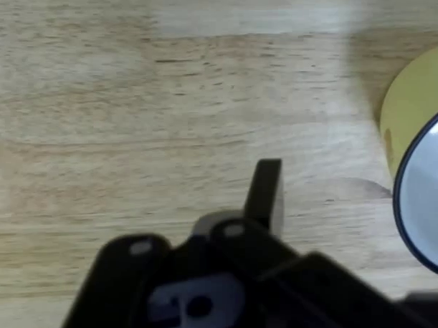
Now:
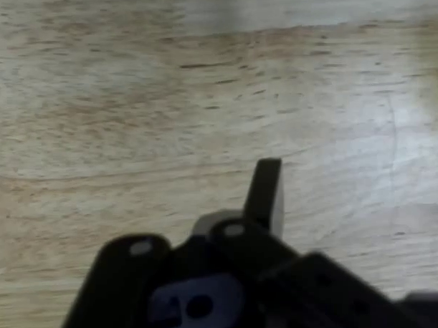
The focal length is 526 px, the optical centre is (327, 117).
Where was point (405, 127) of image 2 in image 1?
[335, 116]
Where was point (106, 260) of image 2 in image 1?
on the gripper
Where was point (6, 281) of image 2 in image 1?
[13, 223]
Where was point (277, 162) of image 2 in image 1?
on the gripper
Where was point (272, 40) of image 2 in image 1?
[229, 43]
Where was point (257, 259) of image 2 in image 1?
on the gripper
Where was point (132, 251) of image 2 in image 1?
on the gripper
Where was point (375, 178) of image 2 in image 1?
[311, 156]
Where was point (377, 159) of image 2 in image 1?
[312, 141]
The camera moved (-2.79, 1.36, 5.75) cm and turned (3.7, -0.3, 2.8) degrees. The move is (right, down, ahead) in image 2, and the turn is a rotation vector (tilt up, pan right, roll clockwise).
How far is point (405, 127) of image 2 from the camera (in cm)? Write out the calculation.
Match in image 1: (335, 116)
Lens distortion: small
Without the rotation = (335, 116) rotated by (-3.7, 0.3, -2.8) degrees = (339, 150)
Shift in x = 339 - 405 = -66 px
Pixels from centre = 339 - 327 = 12 px
Depth = (focal length · move right - pixels from centre · move ahead) / shift = (526 · (-2.79) - 12 · 5.75) / (-66) = (-1467.54 - 69) / (-66) = -1536.54 / (-66) = 23.3 cm
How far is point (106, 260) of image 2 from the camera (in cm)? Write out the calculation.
Match in image 1: it moves with the camera, so can't triangulate
Depth ≈ 10.4 cm
